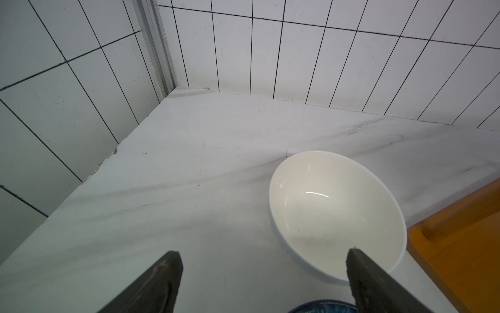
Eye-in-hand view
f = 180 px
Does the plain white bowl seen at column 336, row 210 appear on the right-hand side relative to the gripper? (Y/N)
Y

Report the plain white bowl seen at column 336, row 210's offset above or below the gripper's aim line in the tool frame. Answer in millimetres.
Down 53 mm

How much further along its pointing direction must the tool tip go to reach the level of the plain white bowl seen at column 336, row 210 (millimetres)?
About 92 mm

